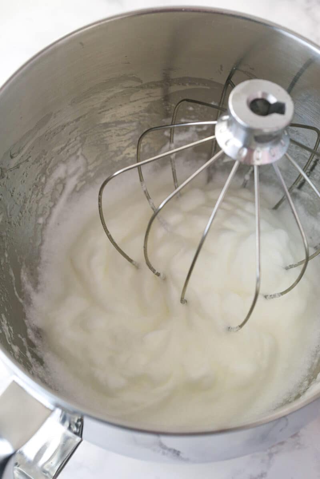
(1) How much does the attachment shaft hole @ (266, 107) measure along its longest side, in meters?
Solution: 0.018 m
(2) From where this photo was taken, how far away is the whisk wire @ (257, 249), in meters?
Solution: 0.366 m
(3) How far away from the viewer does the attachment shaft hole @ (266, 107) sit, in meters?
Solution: 0.350 m
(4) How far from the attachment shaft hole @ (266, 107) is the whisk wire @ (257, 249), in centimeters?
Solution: 7.4 cm
